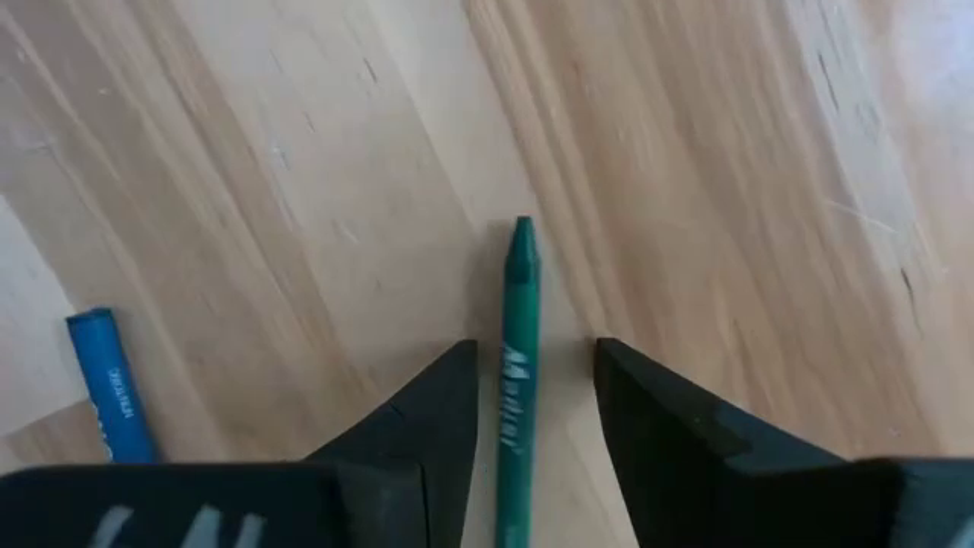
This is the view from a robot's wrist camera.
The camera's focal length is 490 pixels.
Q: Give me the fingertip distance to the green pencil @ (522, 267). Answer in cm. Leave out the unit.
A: 2.2
